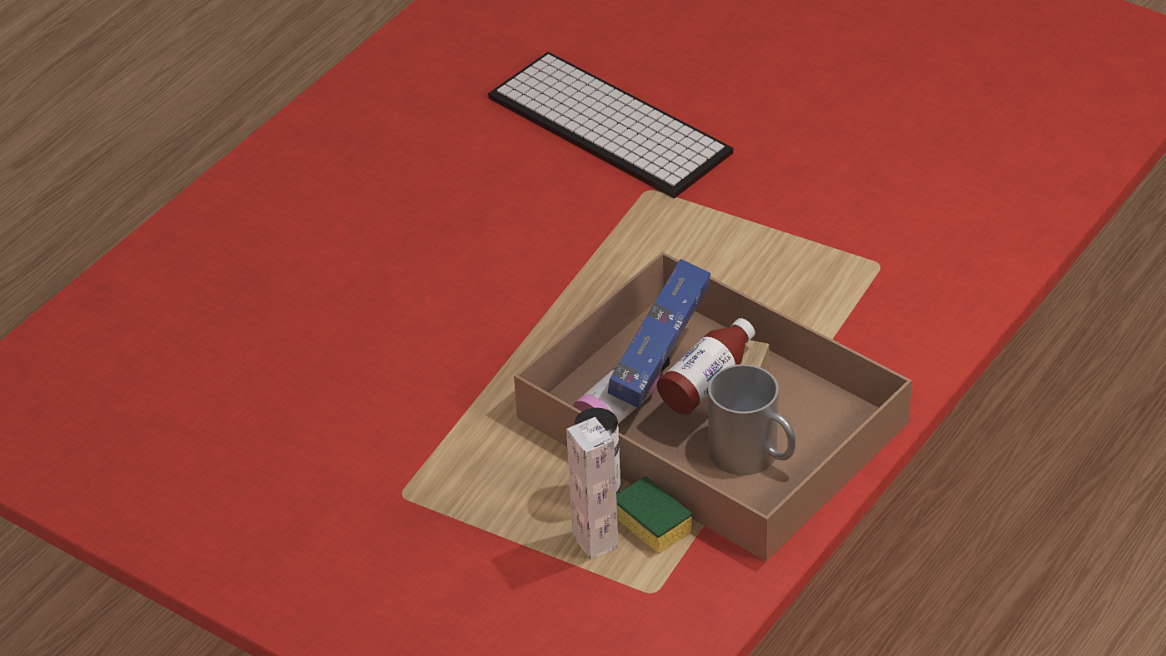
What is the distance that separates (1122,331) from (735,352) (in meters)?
1.394

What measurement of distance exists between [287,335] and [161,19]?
6.284 feet

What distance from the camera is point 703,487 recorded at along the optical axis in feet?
10.459

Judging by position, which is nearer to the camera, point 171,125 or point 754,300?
point 754,300

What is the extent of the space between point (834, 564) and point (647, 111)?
2.688 ft

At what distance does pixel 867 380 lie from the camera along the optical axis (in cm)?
335.2

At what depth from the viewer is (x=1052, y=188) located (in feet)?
12.059

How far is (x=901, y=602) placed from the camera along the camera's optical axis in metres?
4.079

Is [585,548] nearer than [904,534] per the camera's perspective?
Yes

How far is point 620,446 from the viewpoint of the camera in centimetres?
325.9

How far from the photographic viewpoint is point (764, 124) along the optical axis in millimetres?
3803

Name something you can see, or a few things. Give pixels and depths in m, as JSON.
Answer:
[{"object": "bottle", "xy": [703, 366], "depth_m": 3.289}, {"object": "box", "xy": [592, 488], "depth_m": 3.118}]

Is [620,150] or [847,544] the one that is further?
[847,544]

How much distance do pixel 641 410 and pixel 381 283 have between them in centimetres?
43.7

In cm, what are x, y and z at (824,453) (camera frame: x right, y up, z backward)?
(30.4, -15.7, -331.2)

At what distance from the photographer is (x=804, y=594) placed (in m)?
4.098

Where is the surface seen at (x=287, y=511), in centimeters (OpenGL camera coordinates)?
(-36.7, -22.8, -327.8)

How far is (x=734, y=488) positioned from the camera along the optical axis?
3.274 meters
